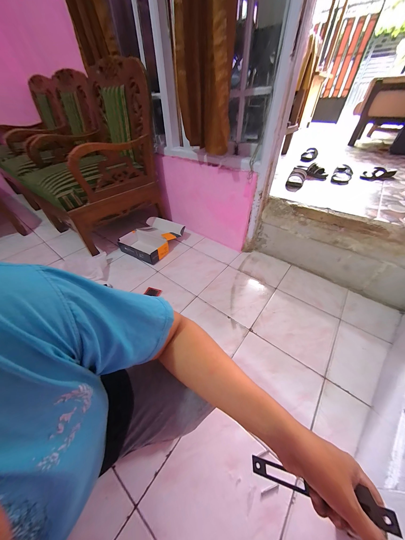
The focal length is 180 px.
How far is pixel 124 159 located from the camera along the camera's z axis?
1.14 m

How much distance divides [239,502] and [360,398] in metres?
0.49

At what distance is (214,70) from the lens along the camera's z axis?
63.8 cm

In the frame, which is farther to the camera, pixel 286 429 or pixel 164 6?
pixel 164 6

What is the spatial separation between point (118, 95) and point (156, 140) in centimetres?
30.0

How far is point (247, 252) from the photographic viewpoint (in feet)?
3.90

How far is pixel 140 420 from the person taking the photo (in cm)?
31.8

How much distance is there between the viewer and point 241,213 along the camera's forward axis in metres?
1.06

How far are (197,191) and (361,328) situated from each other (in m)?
1.16

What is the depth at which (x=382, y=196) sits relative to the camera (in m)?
1.03

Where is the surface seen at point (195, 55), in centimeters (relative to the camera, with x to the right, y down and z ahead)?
(-3.0, -87.4, 72.7)

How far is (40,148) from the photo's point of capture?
1441mm

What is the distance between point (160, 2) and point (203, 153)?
0.60 m

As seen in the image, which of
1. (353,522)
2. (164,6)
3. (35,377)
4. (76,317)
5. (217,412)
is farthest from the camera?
(164,6)

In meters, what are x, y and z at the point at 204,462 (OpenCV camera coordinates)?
(0.005, 0.540, 0.502)

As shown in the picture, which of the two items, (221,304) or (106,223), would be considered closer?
(221,304)

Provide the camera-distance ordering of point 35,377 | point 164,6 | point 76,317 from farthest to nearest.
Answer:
point 164,6 > point 76,317 > point 35,377

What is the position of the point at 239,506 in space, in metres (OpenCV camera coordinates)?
(0.093, 0.588, 0.443)

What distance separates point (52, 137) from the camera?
50.88 inches

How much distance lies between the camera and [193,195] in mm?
1240

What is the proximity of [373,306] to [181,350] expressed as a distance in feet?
3.44

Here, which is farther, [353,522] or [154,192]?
[154,192]

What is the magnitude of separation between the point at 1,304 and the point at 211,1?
1.04m
